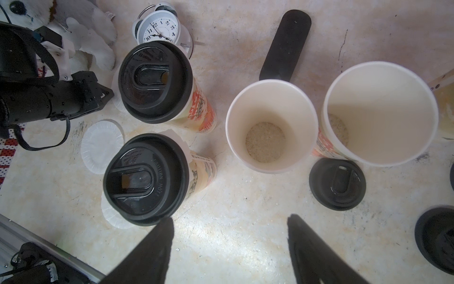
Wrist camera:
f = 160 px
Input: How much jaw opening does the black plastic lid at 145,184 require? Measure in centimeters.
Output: Approx. 8 centimeters
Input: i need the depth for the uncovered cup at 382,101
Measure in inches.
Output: Approx. 7 inches
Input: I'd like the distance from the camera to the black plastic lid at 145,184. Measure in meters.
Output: Approx. 0.16 meters
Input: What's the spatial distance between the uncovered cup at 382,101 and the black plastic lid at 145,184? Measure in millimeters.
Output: Approx. 267 millimeters
